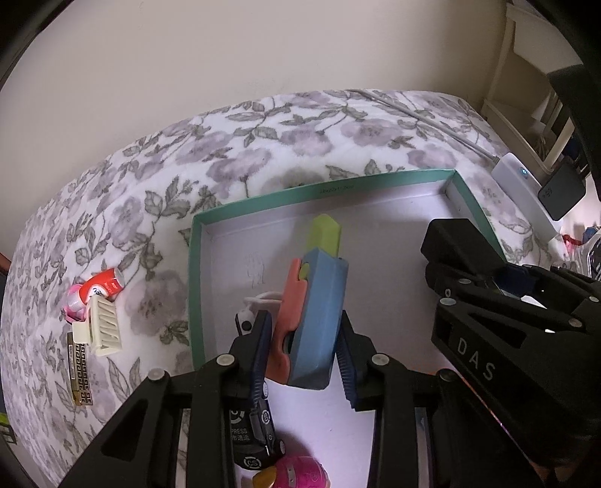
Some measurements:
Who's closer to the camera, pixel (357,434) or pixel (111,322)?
Pixel (357,434)

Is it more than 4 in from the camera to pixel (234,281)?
Yes

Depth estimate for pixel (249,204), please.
6.7 in

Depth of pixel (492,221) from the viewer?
6.8 in

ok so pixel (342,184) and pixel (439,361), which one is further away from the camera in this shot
Pixel (342,184)

